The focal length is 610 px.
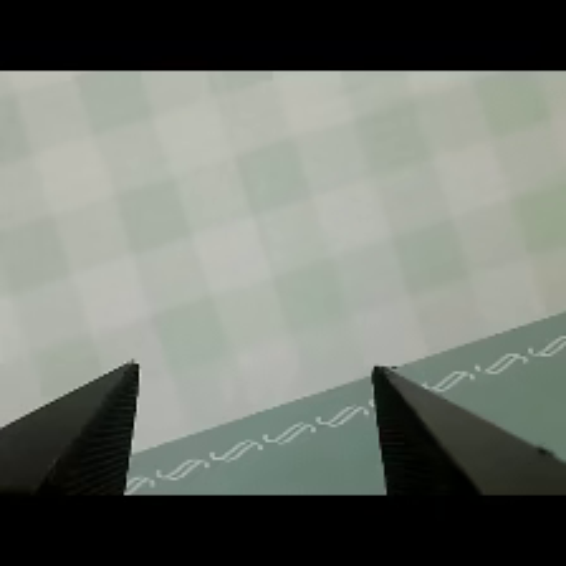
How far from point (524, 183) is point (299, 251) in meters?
0.147

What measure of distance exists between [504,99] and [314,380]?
21.0 centimetres

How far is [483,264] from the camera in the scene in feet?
1.237

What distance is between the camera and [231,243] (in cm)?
37.2

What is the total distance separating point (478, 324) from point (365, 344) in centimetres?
7.2

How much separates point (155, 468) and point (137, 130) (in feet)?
0.680

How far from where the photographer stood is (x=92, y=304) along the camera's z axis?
1.215ft

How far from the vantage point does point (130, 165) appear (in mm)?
371

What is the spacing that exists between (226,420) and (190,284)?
0.087 m

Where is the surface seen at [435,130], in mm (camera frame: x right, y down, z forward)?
(106, -101, 376)

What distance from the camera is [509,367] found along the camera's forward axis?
1.240ft

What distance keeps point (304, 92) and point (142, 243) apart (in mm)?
136

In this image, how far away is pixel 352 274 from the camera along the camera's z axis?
14.75 inches

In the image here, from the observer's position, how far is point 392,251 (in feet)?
1.231

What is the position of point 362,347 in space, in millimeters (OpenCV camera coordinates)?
(61, 34, 375)

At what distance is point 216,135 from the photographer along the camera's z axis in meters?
0.372

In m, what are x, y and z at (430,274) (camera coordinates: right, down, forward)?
(0.103, -0.012, 0.376)

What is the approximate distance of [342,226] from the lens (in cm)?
37.4
